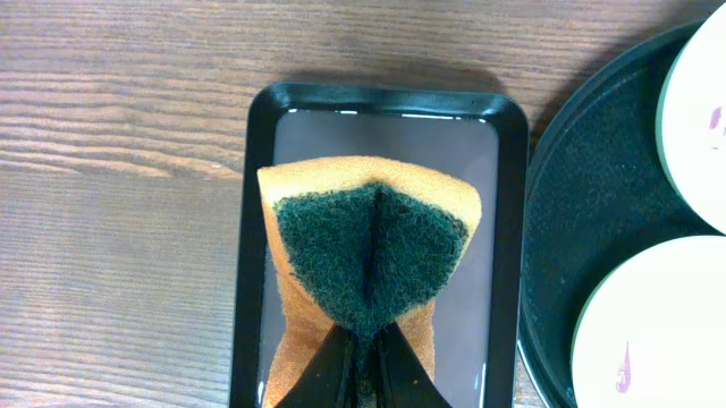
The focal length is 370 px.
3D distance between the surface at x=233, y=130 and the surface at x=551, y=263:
26.6 cm
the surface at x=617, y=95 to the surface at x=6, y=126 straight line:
48.3 cm
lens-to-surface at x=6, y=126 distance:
29.7 cm
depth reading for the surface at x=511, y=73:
28.5 cm
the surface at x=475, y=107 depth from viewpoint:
26.5 cm
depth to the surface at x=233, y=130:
29.0 cm
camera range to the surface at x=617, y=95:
27.5 cm
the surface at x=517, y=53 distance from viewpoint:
28.5 cm
